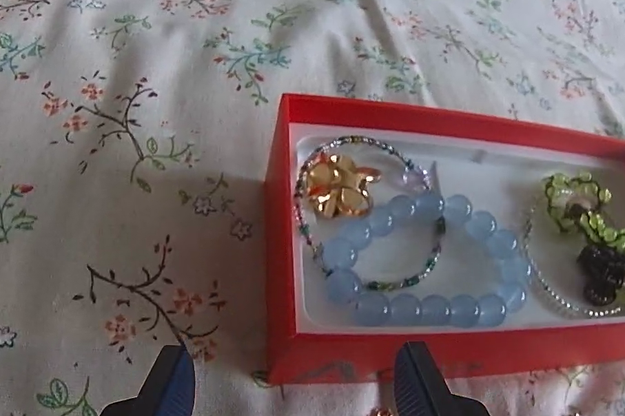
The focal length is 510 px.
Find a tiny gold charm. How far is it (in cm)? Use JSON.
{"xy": [333, 180], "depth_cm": 18.2}
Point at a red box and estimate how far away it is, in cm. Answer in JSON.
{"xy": [299, 357], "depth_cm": 15.2}
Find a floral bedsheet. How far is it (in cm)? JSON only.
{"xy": [23, 59], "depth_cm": 22.5}
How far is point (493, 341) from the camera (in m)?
0.152
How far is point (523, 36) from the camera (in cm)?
36.2
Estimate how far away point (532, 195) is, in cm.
20.3
